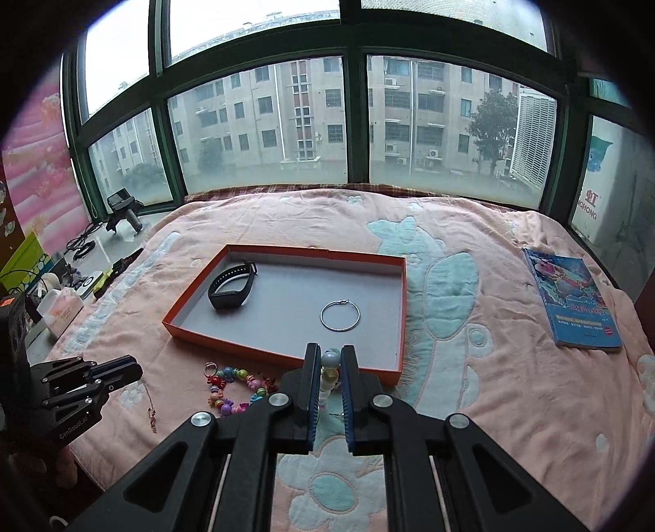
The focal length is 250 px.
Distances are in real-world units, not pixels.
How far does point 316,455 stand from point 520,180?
804mm

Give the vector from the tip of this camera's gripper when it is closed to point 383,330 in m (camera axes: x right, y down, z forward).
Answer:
(0.064, 0.020, 0.161)

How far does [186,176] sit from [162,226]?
0.739ft

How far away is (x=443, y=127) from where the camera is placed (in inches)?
19.78

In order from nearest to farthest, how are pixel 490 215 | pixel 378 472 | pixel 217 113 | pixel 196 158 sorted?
pixel 378 472, pixel 490 215, pixel 217 113, pixel 196 158

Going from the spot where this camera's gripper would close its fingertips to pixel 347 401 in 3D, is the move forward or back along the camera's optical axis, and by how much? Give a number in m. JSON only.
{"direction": "back", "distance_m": 0.044}

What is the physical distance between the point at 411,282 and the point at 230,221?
43.3 centimetres

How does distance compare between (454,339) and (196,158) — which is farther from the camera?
(196,158)

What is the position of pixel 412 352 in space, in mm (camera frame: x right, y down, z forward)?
(95, 79, 267)

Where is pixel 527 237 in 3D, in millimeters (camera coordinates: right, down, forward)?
(449, -103, 431)

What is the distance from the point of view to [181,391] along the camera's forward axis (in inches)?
9.13

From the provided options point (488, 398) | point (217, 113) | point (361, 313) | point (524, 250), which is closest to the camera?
point (488, 398)

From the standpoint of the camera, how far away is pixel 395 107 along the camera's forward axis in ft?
1.621

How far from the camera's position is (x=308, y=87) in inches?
19.47

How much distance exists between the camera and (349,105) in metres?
0.493

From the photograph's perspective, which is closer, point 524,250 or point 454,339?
point 454,339

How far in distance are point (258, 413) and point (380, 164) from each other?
0.658 meters

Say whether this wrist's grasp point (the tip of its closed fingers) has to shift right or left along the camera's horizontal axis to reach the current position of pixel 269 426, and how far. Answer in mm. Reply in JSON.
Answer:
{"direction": "left", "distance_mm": 19}

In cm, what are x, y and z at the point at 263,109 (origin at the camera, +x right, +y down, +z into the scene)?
(-17.5, -46.8, 54.7)

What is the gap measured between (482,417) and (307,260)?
323 millimetres

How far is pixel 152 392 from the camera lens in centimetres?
22.8

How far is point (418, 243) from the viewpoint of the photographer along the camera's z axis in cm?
44.0

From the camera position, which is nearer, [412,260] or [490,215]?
[412,260]

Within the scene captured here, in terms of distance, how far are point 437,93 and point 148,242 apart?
821 millimetres

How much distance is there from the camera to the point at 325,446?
191 mm

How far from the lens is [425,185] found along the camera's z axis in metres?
0.616

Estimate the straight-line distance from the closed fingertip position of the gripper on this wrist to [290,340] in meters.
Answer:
0.169
